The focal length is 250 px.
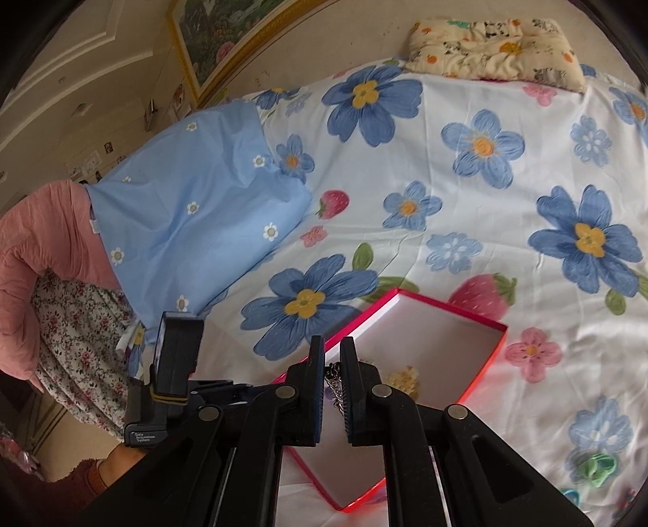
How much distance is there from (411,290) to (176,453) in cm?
43.1

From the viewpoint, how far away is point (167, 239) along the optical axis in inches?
25.83

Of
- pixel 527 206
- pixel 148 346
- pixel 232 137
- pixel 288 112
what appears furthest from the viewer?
pixel 232 137

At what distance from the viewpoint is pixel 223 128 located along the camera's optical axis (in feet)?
2.413

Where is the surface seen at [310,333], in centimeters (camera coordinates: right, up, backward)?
(-3.2, -9.6, -42.2)

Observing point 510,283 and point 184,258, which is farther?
point 184,258

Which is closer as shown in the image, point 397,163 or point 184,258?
point 397,163

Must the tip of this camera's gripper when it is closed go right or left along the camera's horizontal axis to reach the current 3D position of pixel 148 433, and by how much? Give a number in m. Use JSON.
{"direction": "left", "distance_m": 0.130}

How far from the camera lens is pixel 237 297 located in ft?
1.925

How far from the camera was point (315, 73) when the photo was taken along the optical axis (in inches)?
28.29

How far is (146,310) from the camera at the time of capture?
1.901 feet

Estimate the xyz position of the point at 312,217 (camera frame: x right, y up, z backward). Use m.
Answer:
(-0.052, 0.185, -0.749)

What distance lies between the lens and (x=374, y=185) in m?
0.602

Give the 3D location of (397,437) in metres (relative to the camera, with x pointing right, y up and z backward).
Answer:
(0.018, -0.043, -0.055)

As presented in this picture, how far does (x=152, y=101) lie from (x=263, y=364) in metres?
2.937

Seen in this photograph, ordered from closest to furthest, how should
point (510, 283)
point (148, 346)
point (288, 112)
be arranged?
1. point (510, 283)
2. point (148, 346)
3. point (288, 112)

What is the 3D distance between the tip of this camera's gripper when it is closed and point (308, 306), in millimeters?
362

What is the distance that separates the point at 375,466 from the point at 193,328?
0.729 feet

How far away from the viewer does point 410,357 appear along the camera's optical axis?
1.043 ft

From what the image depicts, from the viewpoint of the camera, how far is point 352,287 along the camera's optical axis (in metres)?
0.480

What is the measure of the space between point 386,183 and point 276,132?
43.9 cm

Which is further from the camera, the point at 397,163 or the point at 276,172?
the point at 276,172

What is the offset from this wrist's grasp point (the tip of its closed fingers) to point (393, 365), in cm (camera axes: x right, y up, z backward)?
(8.7, -8.4, -19.0)

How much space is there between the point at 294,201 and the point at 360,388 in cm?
71.1

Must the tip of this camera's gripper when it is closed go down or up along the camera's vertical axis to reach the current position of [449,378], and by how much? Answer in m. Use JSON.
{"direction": "down", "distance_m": 0.087}

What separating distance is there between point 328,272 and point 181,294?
39.0 centimetres

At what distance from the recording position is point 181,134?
0.665m
